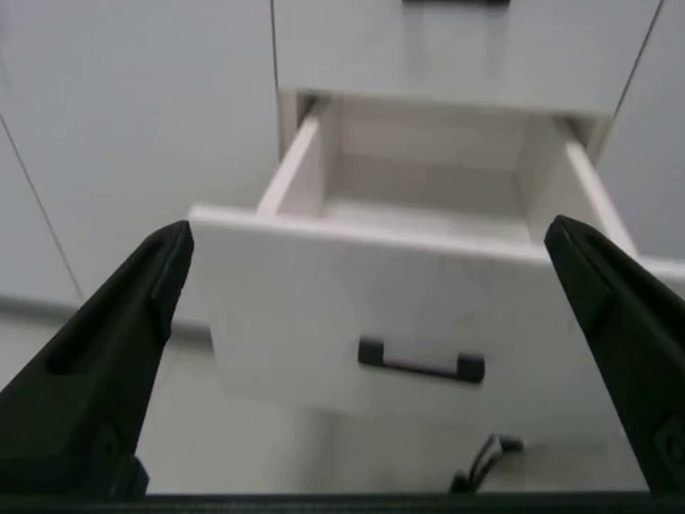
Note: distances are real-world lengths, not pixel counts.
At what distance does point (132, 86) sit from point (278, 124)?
185mm

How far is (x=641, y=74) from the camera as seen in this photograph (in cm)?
48.2

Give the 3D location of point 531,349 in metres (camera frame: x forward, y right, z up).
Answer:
(0.363, 0.147, -0.072)

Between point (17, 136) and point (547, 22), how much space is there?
2.214ft

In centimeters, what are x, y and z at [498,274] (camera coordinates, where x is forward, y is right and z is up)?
(32.8, 11.0, -1.3)

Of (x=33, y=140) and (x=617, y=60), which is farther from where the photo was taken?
(x=33, y=140)

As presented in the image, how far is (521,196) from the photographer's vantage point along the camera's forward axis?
0.693m

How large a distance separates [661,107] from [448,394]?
38.1cm

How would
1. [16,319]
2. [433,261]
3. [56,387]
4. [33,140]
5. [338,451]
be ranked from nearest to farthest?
[56,387] → [433,261] → [33,140] → [338,451] → [16,319]

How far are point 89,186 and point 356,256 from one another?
0.512 meters

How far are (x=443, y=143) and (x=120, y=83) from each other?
1.513 feet

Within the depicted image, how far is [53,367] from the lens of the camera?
8.1 centimetres

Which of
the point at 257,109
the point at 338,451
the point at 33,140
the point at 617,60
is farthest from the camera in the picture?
the point at 338,451

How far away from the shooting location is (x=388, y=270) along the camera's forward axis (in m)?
0.335

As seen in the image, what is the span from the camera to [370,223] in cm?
64.1

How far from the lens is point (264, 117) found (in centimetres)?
56.7

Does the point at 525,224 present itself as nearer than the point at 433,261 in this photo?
No

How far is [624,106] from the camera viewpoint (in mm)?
501

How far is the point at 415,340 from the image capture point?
370 millimetres

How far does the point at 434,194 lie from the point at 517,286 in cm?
38.4

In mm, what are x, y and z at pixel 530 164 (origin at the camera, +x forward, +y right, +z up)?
(671, 268, 131)

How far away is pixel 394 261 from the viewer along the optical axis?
33.2 centimetres

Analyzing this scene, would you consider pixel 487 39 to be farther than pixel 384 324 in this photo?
Yes
